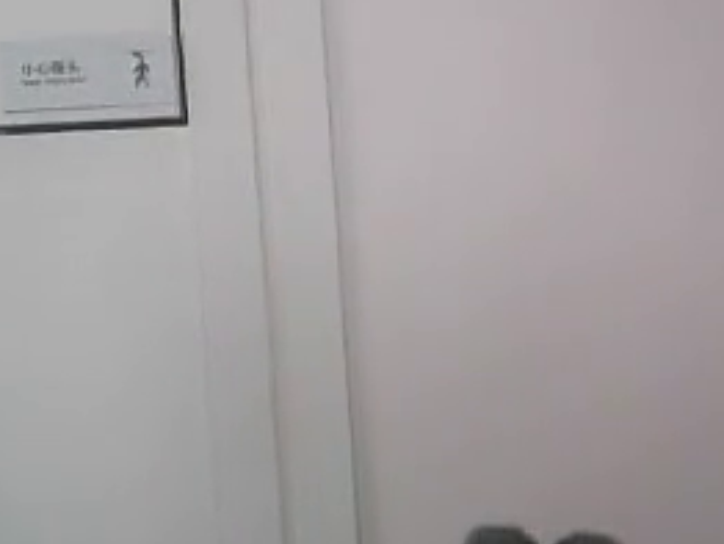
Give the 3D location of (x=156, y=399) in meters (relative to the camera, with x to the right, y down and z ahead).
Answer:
(-0.140, 0.088, 0.971)

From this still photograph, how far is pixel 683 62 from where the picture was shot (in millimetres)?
880

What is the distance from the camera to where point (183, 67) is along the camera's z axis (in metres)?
0.95

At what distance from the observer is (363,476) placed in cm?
94.0

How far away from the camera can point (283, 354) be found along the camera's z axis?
94.6 centimetres

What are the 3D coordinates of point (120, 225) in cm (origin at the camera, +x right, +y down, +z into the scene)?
(-16.4, -3.2, 96.9)

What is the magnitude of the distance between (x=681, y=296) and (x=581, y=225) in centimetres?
8.2

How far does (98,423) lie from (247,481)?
11.3cm

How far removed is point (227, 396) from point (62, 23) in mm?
279

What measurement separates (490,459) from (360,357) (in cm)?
11.3

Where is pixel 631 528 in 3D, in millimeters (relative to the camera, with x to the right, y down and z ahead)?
(180, 173, 900)

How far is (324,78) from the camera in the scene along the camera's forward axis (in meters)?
0.93

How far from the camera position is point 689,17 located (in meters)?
0.88

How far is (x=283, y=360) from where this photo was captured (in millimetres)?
946

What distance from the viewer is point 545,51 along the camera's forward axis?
89.8 centimetres

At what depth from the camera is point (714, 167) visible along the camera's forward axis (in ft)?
2.89

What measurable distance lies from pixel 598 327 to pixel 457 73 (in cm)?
19.5

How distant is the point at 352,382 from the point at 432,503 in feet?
0.33
